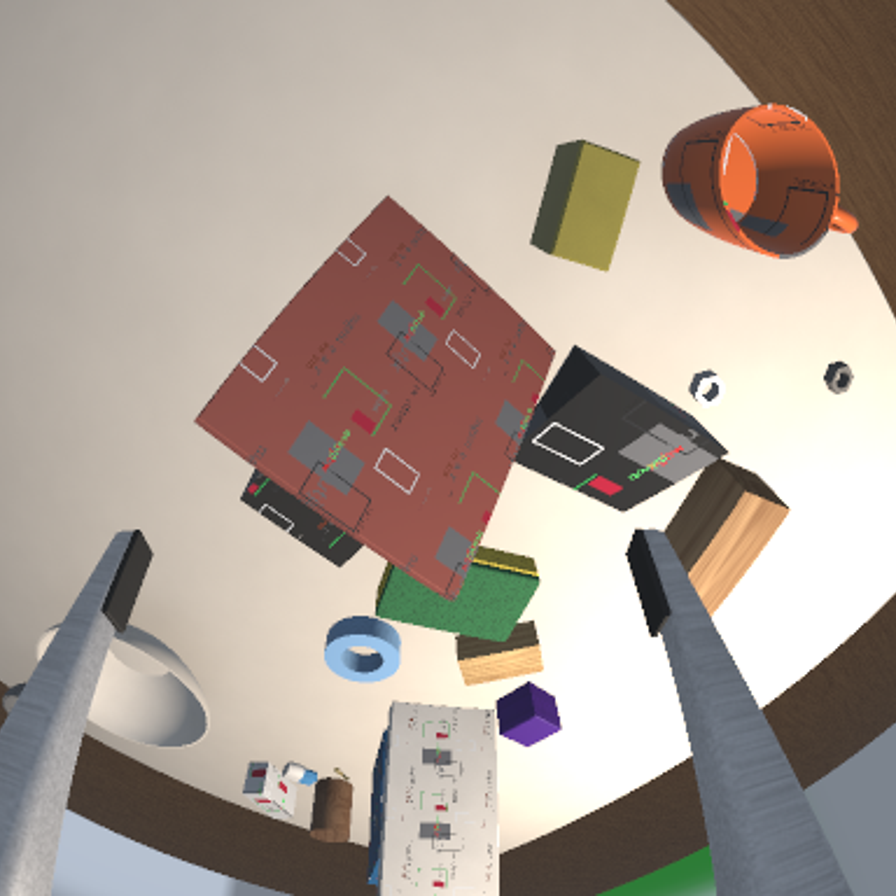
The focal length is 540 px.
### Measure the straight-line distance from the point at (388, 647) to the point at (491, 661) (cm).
Roughly 7.6 cm

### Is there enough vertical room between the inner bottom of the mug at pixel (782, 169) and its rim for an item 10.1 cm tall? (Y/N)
N

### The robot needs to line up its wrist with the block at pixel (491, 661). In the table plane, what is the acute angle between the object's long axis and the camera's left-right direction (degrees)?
Roughly 13°

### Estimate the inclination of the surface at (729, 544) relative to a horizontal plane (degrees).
Roughly 0°

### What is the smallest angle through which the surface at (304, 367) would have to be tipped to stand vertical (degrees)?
Roughly 38°

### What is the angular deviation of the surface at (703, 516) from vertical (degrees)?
Roughly 0°

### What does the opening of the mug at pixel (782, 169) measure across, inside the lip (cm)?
Roughly 6.7 cm

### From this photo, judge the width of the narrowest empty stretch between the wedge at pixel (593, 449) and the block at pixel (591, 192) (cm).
Roughly 4.8 cm

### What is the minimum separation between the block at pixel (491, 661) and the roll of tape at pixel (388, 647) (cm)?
Roughly 4.2 cm

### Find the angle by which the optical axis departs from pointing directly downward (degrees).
Roughly 28°

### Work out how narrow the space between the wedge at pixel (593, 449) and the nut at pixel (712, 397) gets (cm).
Roughly 0.9 cm

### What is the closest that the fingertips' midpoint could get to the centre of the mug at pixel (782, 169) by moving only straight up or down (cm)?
Roughly 19.0 cm

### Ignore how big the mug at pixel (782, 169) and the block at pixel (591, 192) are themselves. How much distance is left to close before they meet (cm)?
Roughly 2.6 cm

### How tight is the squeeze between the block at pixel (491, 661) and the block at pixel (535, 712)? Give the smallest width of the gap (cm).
Roughly 4.3 cm

